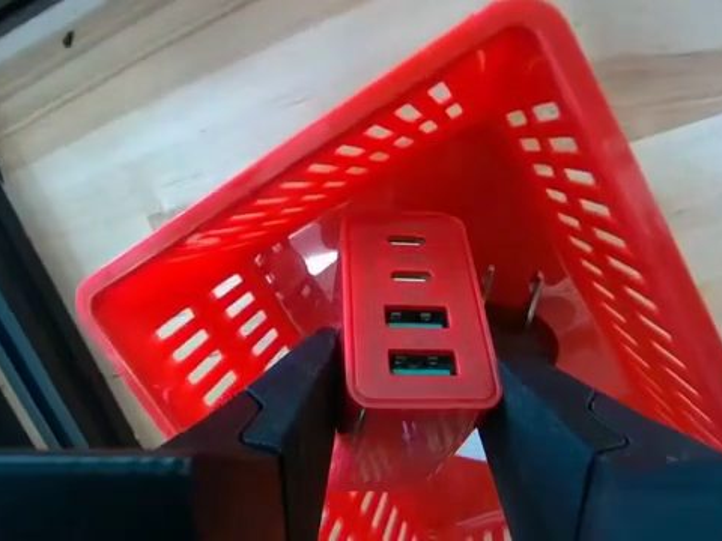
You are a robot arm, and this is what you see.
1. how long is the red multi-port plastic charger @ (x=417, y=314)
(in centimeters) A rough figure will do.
6 centimeters.
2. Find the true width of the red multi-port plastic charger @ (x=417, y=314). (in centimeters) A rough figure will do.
3 centimeters.
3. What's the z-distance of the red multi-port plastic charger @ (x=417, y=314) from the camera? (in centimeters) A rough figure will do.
9 centimeters.
